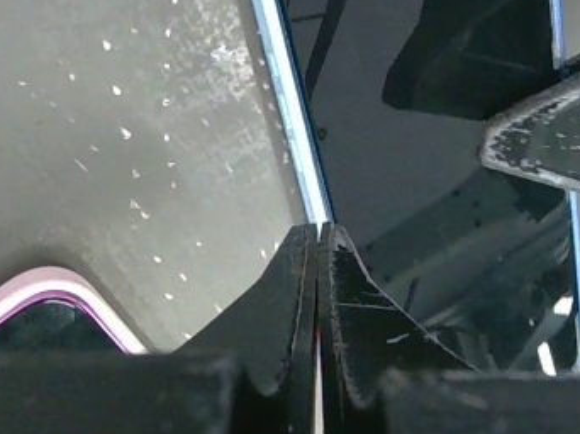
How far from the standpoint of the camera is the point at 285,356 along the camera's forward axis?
0.259ft

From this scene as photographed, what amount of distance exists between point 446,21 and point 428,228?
6.5 cm

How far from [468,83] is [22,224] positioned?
13.2 centimetres

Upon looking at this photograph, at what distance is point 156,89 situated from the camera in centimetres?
17.6

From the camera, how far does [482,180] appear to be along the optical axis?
0.211 m

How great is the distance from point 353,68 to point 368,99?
10 mm

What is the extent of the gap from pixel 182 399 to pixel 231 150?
0.525ft

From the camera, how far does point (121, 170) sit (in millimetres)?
180

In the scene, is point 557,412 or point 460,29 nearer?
point 557,412

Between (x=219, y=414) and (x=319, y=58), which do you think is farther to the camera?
(x=319, y=58)

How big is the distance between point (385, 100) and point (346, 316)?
0.369 feet

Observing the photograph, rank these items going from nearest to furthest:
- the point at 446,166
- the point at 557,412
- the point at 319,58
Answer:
the point at 557,412 < the point at 319,58 < the point at 446,166

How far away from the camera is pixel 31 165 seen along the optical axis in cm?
17.0

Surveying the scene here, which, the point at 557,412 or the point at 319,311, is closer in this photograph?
the point at 557,412

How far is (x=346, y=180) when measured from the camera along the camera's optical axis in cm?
19.9

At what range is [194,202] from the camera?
192 millimetres

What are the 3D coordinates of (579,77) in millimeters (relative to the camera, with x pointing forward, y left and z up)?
(156, -71, 34)

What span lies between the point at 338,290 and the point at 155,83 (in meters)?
0.096

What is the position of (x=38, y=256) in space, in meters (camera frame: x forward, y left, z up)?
(0.179, 0.066, -0.010)

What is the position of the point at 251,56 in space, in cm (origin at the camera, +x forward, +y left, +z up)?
(18.4, 1.1, 4.5)

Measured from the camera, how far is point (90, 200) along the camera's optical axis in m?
0.179

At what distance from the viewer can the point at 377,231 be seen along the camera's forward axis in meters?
0.206

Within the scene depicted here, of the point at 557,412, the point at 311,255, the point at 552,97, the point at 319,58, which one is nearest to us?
the point at 557,412
